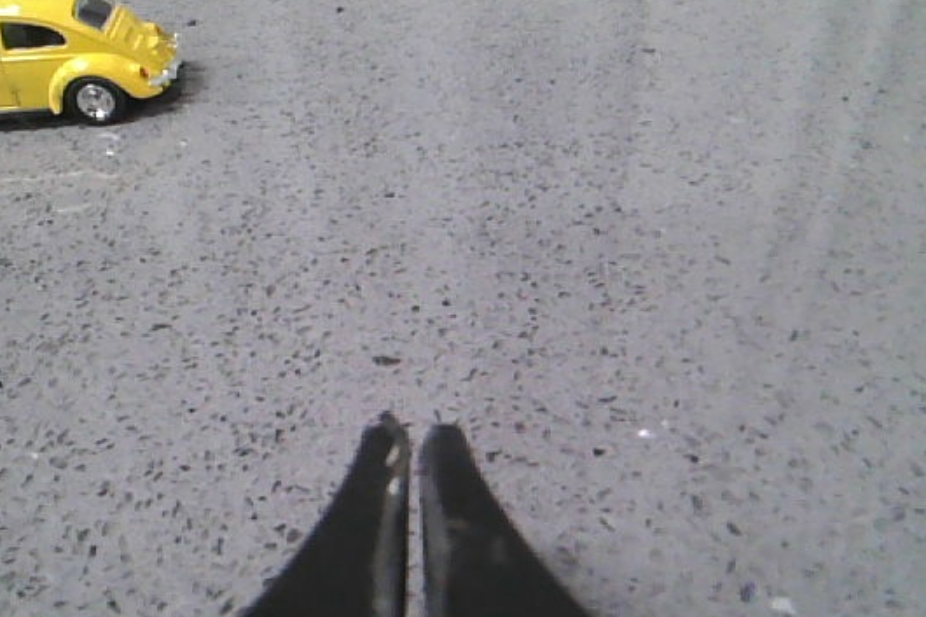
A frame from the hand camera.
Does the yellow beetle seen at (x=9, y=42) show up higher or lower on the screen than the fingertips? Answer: higher
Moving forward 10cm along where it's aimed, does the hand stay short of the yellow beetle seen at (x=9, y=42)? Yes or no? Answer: yes
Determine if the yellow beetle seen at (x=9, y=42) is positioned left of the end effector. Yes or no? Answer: yes
